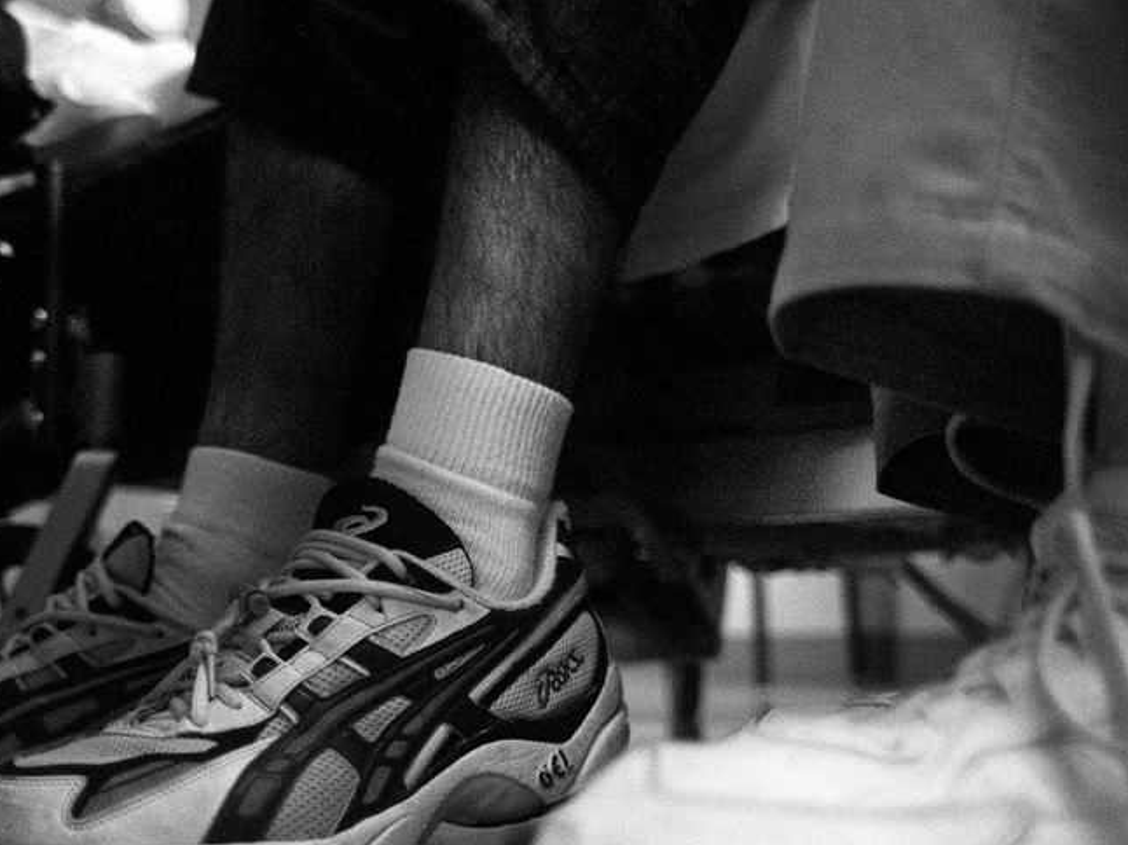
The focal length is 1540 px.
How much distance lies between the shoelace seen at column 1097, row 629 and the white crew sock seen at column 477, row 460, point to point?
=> 27.8cm
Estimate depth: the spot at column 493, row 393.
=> 64.1cm
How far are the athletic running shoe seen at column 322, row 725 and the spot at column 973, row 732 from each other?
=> 25.3cm
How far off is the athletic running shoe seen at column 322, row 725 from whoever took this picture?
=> 58.8cm
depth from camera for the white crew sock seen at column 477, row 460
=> 63.7cm
